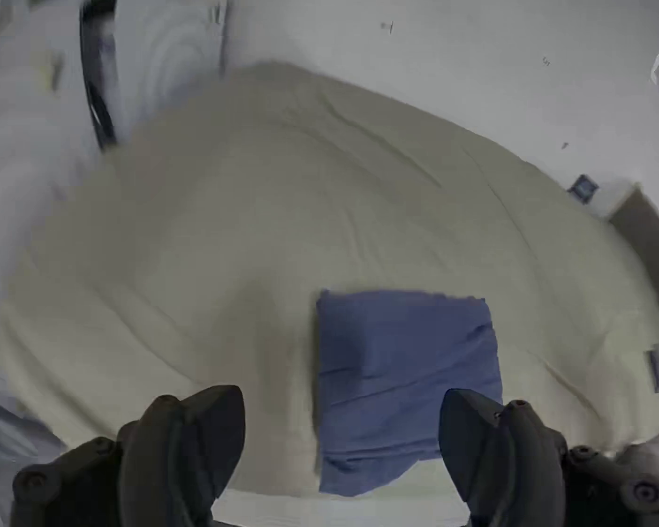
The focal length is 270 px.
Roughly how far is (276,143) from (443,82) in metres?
0.79

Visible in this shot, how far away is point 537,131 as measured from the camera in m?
0.84

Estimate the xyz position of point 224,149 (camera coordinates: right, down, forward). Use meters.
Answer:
(-0.212, -0.230, 0.484)

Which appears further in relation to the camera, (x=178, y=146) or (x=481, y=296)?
(x=178, y=146)

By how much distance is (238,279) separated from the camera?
1.057 feet

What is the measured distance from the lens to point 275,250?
1.181 feet

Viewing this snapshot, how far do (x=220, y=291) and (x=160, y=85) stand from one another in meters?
0.66

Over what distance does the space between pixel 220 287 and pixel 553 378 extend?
0.53 metres

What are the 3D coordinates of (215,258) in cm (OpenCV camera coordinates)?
(-15.2, -0.8, 33.5)

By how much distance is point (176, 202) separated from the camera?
14.96 inches

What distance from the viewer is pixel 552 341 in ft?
1.16

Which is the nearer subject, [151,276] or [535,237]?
[151,276]

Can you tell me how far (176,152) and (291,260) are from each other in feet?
1.18

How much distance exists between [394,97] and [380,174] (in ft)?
2.17

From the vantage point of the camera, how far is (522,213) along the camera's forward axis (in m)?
0.61

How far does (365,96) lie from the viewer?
91.8 cm

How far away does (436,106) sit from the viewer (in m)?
0.92

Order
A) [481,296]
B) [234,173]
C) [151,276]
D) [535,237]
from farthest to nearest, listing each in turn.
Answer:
[535,237] → [234,173] → [481,296] → [151,276]

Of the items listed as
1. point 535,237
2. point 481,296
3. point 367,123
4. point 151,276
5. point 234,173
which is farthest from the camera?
point 367,123

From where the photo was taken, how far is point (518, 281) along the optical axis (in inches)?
16.79

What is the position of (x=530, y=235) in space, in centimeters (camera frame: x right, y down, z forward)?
(51.0, -7.8, 55.0)

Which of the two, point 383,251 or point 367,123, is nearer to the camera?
point 383,251

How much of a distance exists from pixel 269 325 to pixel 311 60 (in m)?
1.07
